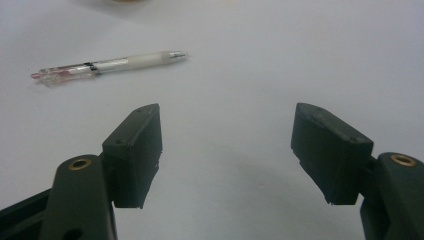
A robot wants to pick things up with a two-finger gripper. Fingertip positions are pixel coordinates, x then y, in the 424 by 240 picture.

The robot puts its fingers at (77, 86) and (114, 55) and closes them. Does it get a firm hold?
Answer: No

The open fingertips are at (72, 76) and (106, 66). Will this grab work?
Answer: No

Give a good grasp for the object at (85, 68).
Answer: [[87, 88], [104, 53]]

